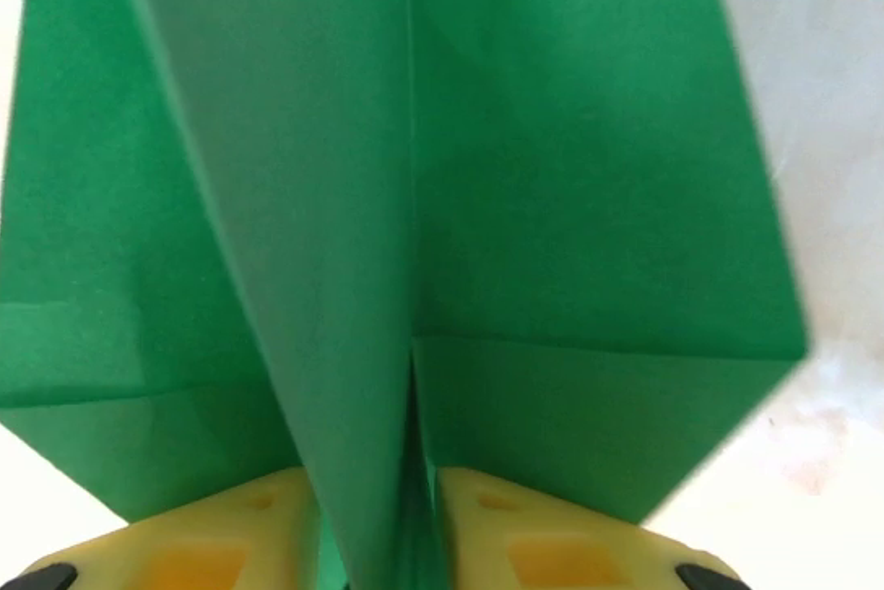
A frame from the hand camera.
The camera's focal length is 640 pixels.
Query: Please state the horizontal and vertical adjustment that aligns the gripper's axis with the green paper at (392, 25). No need to be exact.
Result: right by 0.00 meters / up by 0.06 meters
